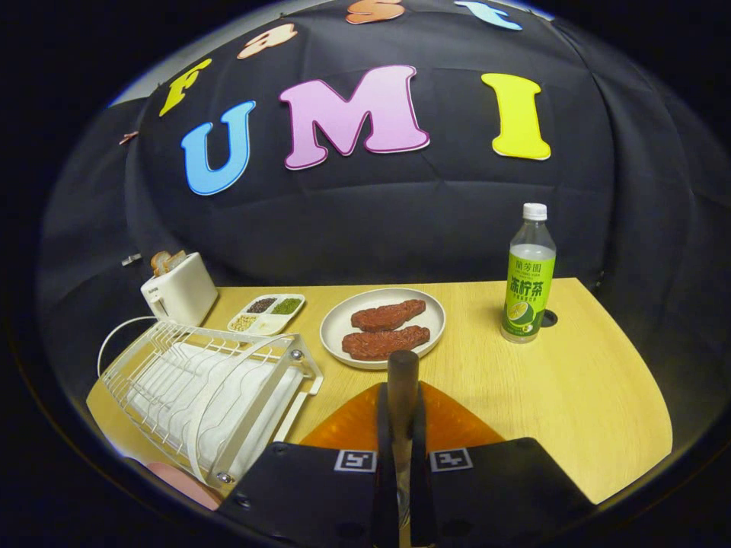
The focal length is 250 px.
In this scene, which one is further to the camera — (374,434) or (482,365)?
(482,365)

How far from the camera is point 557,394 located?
0.622 ft

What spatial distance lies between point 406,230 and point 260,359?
43.5 cm

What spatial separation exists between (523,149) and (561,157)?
11.2 cm

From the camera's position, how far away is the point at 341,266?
25.47 inches

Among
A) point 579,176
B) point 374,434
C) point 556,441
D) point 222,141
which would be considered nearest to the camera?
point 374,434

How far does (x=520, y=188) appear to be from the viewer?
466mm

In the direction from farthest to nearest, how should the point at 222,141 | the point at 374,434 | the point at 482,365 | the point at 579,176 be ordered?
the point at 222,141 → the point at 579,176 → the point at 482,365 → the point at 374,434

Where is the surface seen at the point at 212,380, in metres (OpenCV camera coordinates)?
(-0.255, 0.188, 0.308)

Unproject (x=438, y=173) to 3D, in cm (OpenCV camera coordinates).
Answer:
(15.5, -25.8, 49.6)

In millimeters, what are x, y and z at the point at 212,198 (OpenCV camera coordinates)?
(-477, -265, 627)

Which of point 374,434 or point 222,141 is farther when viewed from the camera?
point 222,141

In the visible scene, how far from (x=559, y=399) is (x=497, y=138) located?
58.2 centimetres

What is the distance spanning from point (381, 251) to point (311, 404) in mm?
435

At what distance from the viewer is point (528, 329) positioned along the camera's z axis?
279mm

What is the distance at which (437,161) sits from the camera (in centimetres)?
48.4

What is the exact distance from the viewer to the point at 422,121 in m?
0.45

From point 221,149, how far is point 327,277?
0.55 metres

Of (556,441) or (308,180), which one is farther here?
(308,180)

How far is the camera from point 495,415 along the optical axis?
0.20m

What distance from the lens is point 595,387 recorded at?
168 millimetres

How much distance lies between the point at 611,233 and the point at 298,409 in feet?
2.84

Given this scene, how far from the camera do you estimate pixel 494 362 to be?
273 mm
